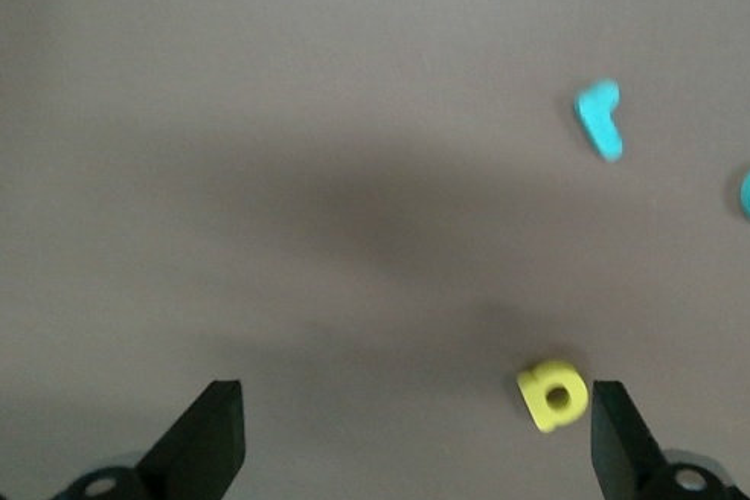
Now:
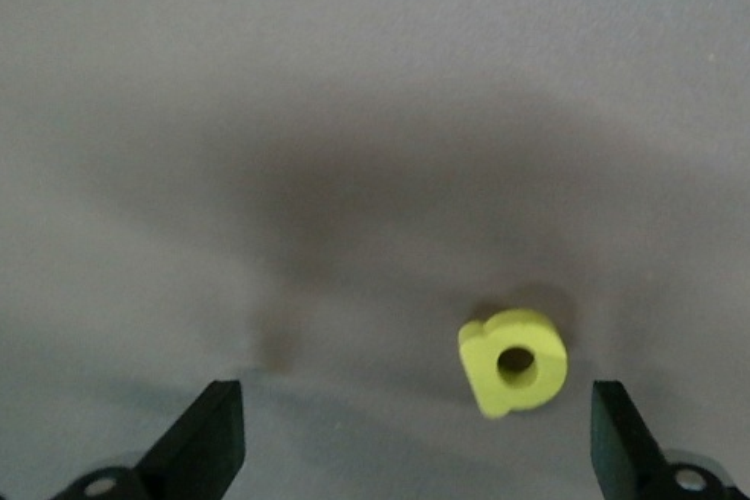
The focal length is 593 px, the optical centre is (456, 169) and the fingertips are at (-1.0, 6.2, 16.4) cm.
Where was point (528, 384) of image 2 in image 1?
[565, 409]
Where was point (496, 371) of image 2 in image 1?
[545, 401]
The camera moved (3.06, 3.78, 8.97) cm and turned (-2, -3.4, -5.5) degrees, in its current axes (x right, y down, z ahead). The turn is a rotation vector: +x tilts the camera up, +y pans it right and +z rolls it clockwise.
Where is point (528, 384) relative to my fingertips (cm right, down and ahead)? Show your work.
In image 1: (565, 409)
Lens distortion: small
With the camera's turn undone = (565, 409) rotated by (2, 3.4, 5.5) degrees = (577, 399)
Parallax in x = 577 - 528 = 49 px
Pixels from centre = 577 - 456 = 121 px
Depth = (focal length * move right - pixels from centre * move ahead) / parallax = (593 * 3.06 - 121 * 8.97) / 49 = (1814.58 - 1085.37) / 49 = 729.21 / 49 = 14.9 cm
Right of the camera = (x - centre x) * depth / focal length = (528 - 456) * 14.9 / 593 = 1.8 cm
Down from the camera = (y - centre y) * depth / focal length = (384 - 169) * 14.9 / 593 = 5.4 cm
From the fingertips = (right, down, depth) - fingertips = (1.8, 5.4, 14.9) - (-1.0, 6.2, 16.4) = (2.8, -0.8, -1.5) cm
Would closing now pinch that exact spot? maybe
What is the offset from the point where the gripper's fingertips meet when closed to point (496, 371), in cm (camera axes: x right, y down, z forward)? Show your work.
In image 1: (545, 401)
Lens distortion: small
With the camera's turn undone = (545, 401) rotated by (2, 3.4, 5.5) degrees = (558, 389)
Parallax in x = 558 - 496 = 62 px
Pixels from centre = 558 - 456 = 102 px
Depth = (focal length * move right - pixels from centre * move ahead) / parallax = (593 * 3.06 - 102 * 8.97) / 62 = (1814.58 - 914.94) / 62 = 899.64 / 62 = 14.5 cm
Right of the camera = (x - centre x) * depth / focal length = (496 - 456) * 14.5 / 593 = 1.0 cm
Down from the camera = (y - centre y) * depth / focal length = (371 - 169) * 14.5 / 593 = 4.9 cm
From the fingertips = (right, down, depth) - fingertips = (1.0, 4.9, 14.5) - (-1.0, 6.2, 16.4) = (2.0, -1.3, -1.9) cm
Would closing now pinch that exact spot? maybe
